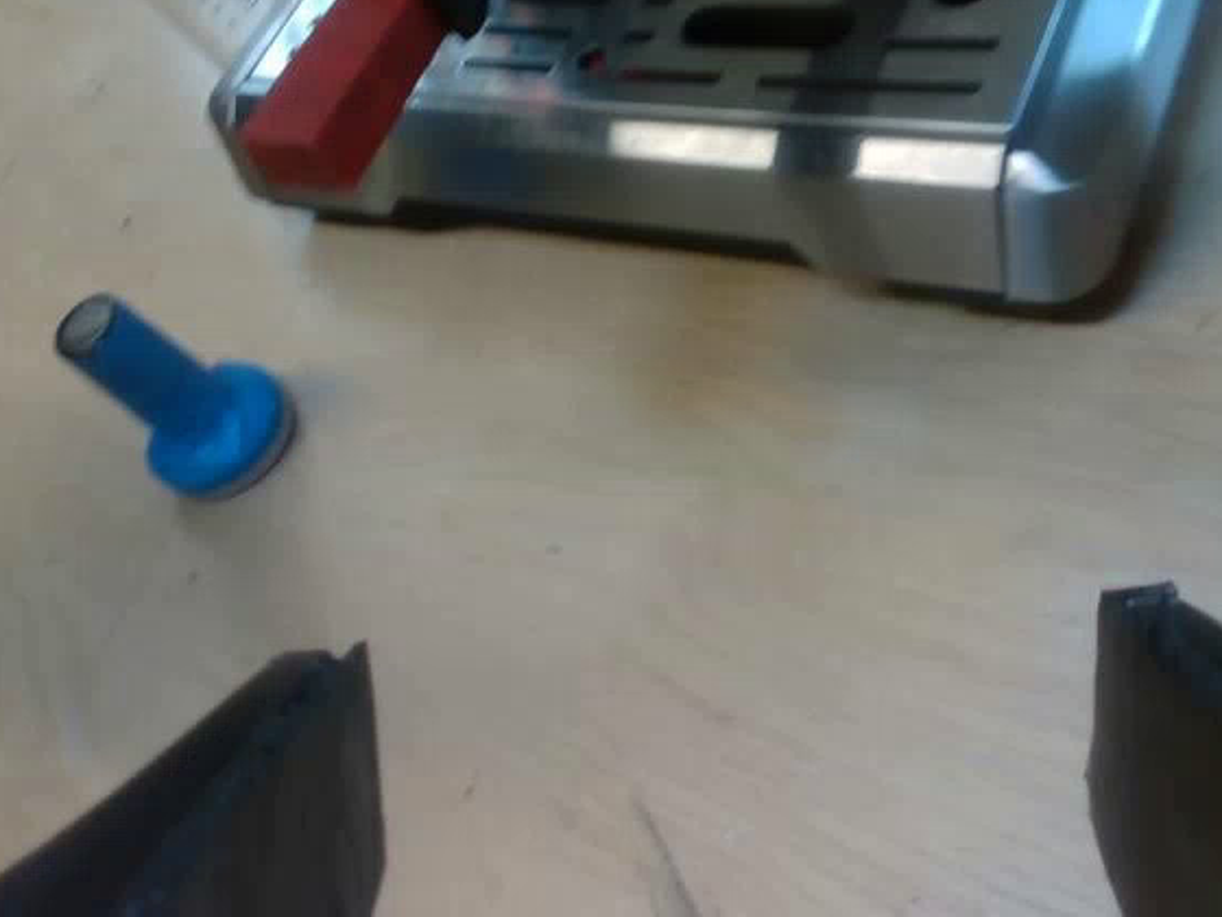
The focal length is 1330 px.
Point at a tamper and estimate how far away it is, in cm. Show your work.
Location: (197, 418)
Opposite edges: (57, 352), (279, 459)
Apparent size = √((279 - 57)² + (459 - 352)²) = 246 px
True size ≈ 7.5 cm
Distance from the camera = focal length × true size / apparent size = 1330 × 7.5 / 246 = 40.5 cm
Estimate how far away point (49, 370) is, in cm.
52.2
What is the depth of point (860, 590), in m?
0.350
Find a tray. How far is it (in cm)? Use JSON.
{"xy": [860, 151], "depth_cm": 35.7}
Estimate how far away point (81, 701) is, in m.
0.424
